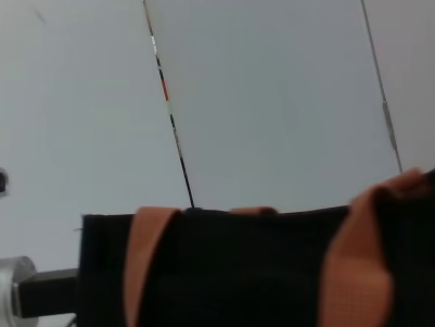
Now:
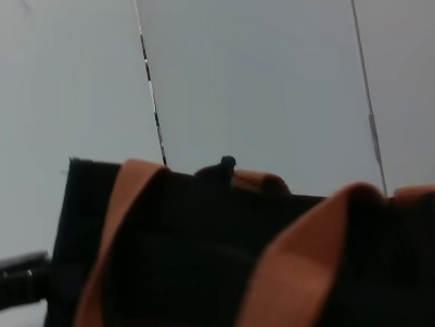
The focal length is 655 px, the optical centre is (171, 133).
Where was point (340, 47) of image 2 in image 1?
[350, 38]
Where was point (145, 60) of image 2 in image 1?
[159, 66]
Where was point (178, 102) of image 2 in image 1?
[193, 103]
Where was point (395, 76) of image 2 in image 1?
[406, 64]
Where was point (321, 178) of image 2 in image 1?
[339, 168]
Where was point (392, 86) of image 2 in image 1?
[404, 73]
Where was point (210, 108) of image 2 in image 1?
[225, 106]
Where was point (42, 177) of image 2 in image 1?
[64, 183]
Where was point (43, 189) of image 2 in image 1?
[66, 194]
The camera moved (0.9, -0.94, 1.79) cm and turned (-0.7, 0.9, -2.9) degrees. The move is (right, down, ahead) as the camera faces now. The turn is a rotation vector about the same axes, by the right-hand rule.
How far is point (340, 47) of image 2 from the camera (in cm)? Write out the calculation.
Match in image 1: (350, 38)
Lens distortion: small
Corrected for the turn = (350, 38) rotated by (0.7, -0.9, 2.9) degrees = (344, 39)
Shift in y = 39 - 47 = -8 px, too small to triangulate
Depth ≈ 65.6 cm
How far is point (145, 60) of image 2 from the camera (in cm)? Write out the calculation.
Match in image 1: (159, 66)
Lens distortion: small
Corrected for the turn = (159, 66) rotated by (0.7, -0.9, 2.9) degrees = (152, 57)
Shift in x = 152 - 145 = 7 px, too small to triangulate
Depth ≈ 96.8 cm
